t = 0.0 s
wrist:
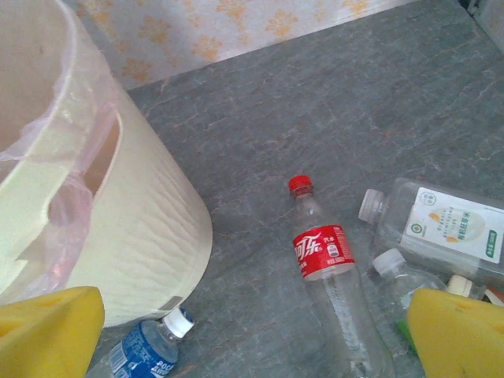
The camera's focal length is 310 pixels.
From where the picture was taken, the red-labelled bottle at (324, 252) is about 13 inches away.
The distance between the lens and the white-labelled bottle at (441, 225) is 13 inches.
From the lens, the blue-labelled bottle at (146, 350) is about 13 inches away.
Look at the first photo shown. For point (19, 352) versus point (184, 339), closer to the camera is point (19, 352).
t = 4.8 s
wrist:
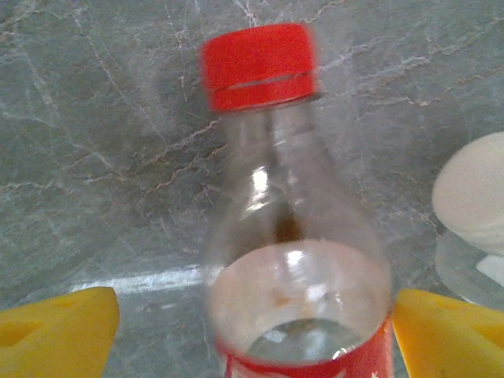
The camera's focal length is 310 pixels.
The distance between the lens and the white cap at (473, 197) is 4 inches.
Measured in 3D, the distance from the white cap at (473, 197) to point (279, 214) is 3 inches.
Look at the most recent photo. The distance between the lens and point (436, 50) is 5 inches.
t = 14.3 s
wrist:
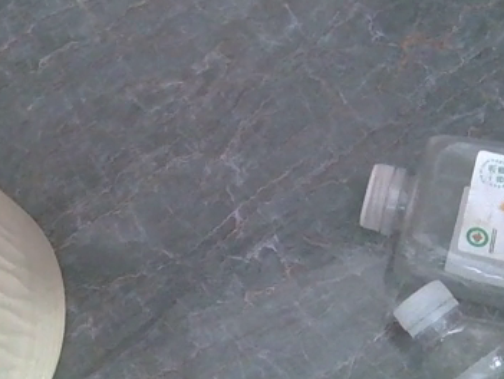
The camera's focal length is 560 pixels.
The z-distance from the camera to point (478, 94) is 16 inches.
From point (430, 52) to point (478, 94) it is 2 inches.
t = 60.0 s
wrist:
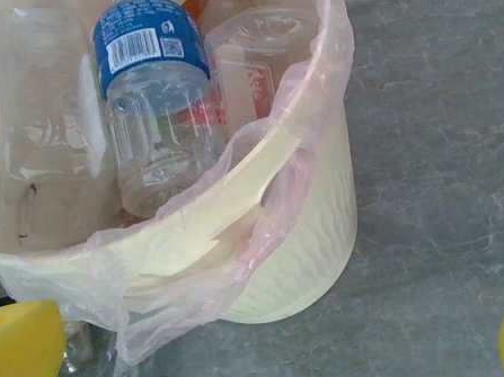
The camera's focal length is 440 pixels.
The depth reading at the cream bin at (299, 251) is 12 inches.
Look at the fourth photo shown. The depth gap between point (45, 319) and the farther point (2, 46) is 7 inches.
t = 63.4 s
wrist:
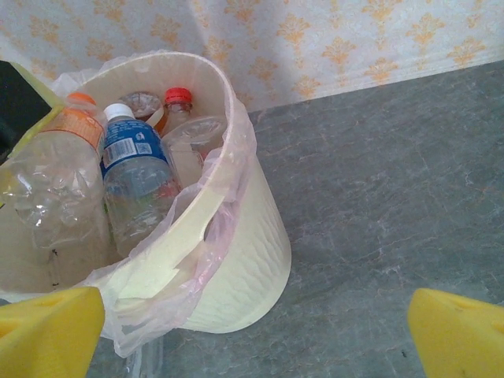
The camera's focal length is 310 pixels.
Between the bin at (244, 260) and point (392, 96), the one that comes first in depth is the bin at (244, 260).
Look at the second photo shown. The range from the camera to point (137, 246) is 5 inches.
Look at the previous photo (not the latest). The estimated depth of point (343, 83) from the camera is 9 inches.
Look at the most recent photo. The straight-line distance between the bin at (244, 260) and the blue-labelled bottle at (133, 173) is 5 inches.
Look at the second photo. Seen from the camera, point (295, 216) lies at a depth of 5 inches.
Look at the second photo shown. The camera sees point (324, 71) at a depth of 5 inches.
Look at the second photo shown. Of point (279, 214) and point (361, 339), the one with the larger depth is point (279, 214).
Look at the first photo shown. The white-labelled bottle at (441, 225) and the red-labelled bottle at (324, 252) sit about 5 inches from each other.
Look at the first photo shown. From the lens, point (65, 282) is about 8 inches away.
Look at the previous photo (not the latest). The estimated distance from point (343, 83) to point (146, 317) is 6 inches.
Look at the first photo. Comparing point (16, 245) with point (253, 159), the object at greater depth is point (253, 159).
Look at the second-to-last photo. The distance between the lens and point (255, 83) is 9 inches.
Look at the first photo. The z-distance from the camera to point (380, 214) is 14 inches.
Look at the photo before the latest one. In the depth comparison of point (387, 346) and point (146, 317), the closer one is point (146, 317).
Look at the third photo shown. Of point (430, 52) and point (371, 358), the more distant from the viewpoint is point (430, 52).
